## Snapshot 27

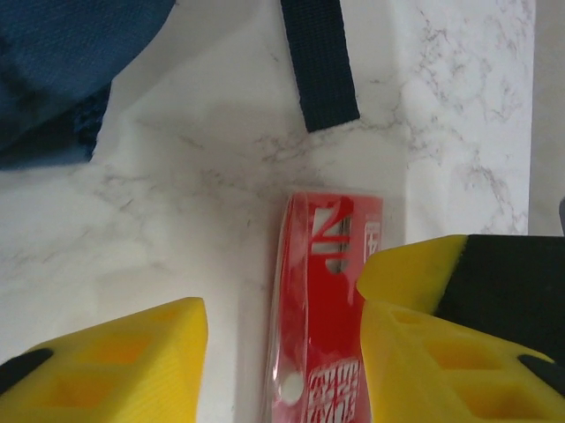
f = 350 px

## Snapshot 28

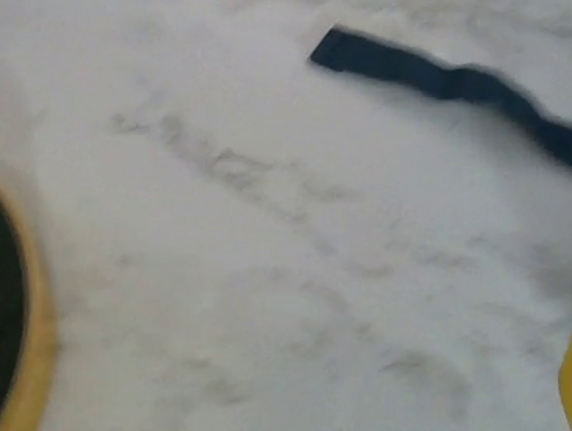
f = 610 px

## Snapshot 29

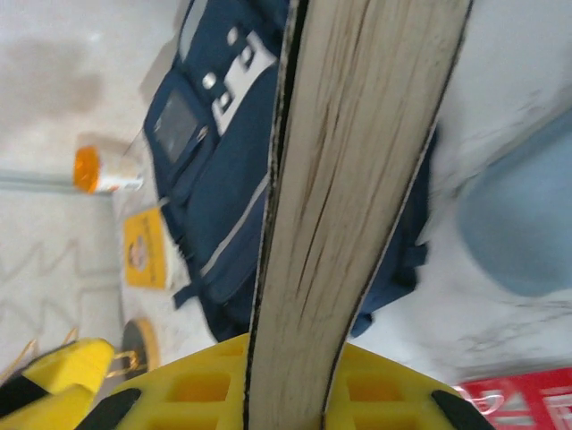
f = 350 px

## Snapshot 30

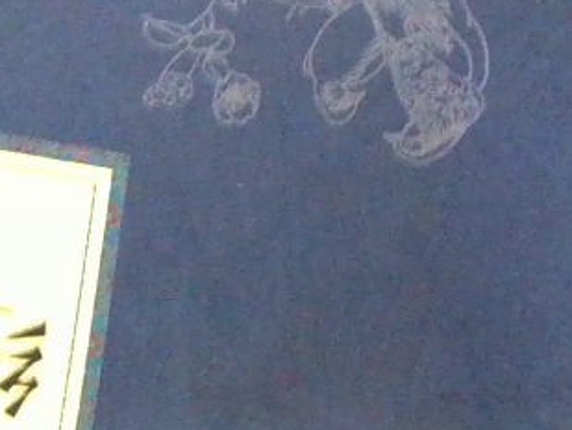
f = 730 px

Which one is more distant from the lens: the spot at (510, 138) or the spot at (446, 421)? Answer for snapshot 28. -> The more distant is the spot at (510, 138).
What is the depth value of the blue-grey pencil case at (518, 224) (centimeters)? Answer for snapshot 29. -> About 20.0 centimetres from the camera.
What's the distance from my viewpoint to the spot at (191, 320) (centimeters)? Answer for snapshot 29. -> I'd say 55.3 centimetres.
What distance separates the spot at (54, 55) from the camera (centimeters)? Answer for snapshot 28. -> About 25.3 centimetres from the camera.
